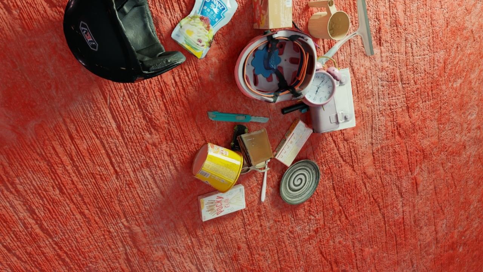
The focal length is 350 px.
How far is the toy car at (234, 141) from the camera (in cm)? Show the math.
Edge pixels: (242, 124), (236, 151)
Actual span: about 8.6 cm
Span in the image = sqrt((242 - 236)^2 + (151 - 124)^2) = 28 px
Depth = focal length * actual span / span in the image = 350 * 8.6 / 28 = 107.5 cm
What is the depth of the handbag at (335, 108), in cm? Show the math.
Edge pixels: (339, 70), (339, 129)
Actual span: about 19.8 cm
Span in the image = 129 - 70 = 59 px
Depth = focal length * actual span / span in the image = 350 * 19.8 / 59 = 117.5 cm
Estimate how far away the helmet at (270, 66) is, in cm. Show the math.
Edge pixels: (235, 66), (316, 66)
Actual span: about 23.6 cm
Span in the image = 316 - 235 = 81 px
Depth = focal length * actual span / span in the image = 350 * 23.6 / 81 = 102.0 cm
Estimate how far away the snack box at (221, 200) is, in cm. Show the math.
Edge pixels: (200, 209), (244, 195)
Actual span: about 15.4 cm
Span in the image = sqrt((244 - 200)^2 + (209 - 195)^2) = 46 px
Depth = focal length * actual span / span in the image = 350 * 15.4 / 46 = 117.2 cm
